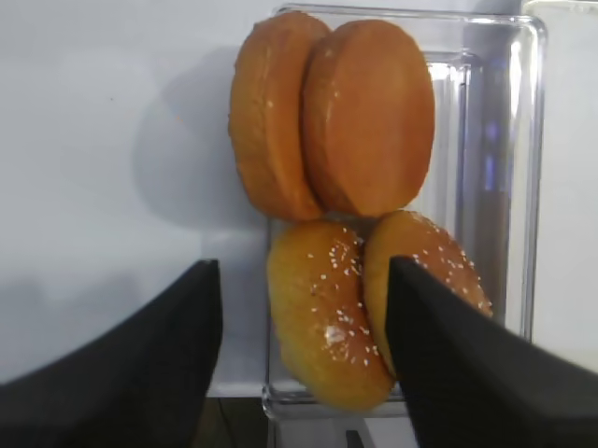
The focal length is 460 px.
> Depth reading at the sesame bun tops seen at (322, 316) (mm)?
The sesame bun tops seen at (322, 316) sits about 190 mm away.
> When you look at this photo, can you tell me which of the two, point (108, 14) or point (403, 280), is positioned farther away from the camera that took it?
Point (108, 14), it's more distant.
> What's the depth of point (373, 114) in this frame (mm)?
The camera is 209 mm from point (373, 114).
